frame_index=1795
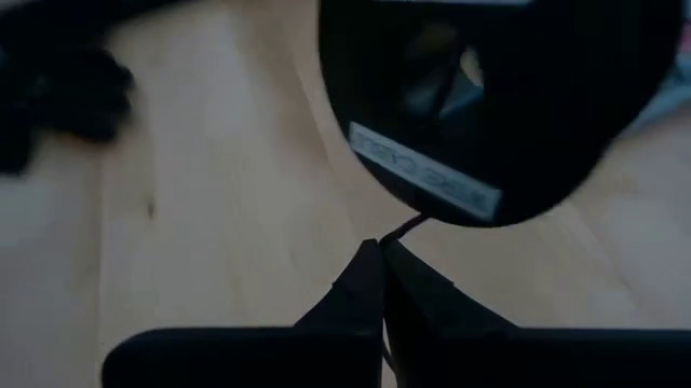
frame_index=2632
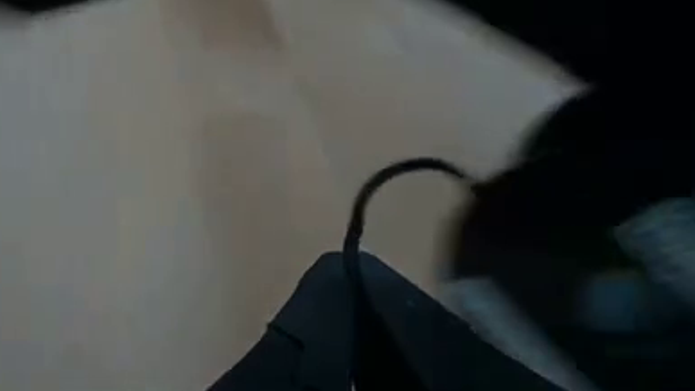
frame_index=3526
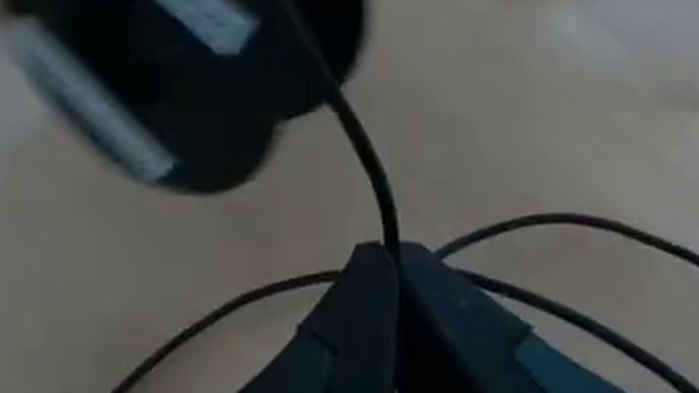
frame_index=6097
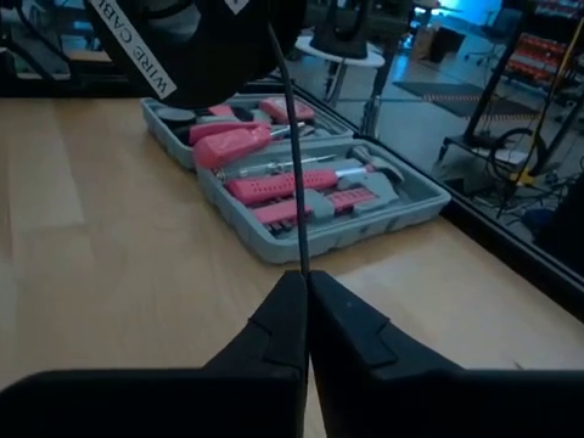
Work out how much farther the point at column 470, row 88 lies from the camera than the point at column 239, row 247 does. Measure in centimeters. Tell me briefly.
Looks like 384.0 centimeters.
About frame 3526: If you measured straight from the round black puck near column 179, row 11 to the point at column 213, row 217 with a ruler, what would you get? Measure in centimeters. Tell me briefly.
Just about 7.8 centimeters.
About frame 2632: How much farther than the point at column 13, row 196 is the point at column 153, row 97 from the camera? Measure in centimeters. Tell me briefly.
About 2.7 centimeters.
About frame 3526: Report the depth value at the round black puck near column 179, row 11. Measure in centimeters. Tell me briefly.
10.8 centimeters or so.
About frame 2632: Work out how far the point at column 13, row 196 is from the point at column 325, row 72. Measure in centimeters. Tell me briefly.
About 11.3 centimeters, straight-line.
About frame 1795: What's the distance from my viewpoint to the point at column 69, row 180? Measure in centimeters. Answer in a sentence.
Its depth is about 27.3 centimeters.
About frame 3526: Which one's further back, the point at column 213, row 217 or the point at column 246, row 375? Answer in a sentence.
The point at column 213, row 217 is further away.
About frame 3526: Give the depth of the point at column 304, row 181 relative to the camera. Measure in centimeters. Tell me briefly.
Looks like 18.0 centimeters.
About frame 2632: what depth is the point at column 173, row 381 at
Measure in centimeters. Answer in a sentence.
I'd say 14.8 centimeters.
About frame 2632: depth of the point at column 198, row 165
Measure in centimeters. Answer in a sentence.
It's about 18.5 centimeters away.
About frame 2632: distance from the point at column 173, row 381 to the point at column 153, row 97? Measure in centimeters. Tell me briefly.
About 9.9 centimeters.
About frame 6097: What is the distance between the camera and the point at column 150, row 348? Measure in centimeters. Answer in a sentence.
The camera is 19.6 centimeters from the point at column 150, row 348.
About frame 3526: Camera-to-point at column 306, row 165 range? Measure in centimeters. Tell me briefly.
18.3 centimeters or so.
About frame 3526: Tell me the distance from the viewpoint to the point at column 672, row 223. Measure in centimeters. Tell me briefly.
Roughly 16.3 centimeters from the viewpoint.
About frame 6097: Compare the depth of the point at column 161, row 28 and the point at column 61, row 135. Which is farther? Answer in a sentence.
The point at column 61, row 135 is farther.
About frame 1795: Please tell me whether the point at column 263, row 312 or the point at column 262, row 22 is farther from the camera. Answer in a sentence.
The point at column 262, row 22, it's more distant.
